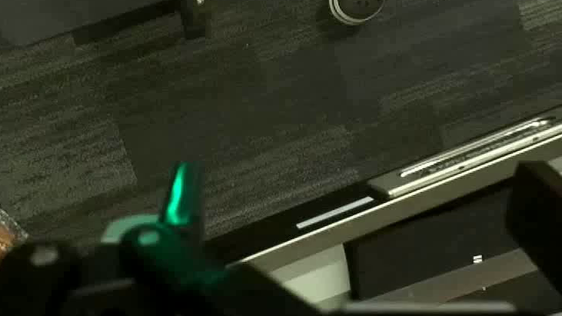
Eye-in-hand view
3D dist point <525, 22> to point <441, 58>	0.8 ft
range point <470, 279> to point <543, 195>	1.5 ft
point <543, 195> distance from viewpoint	0.5 ft
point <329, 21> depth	4.6 ft
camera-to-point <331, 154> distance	4.7 ft
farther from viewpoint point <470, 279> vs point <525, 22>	Point <525, 22>
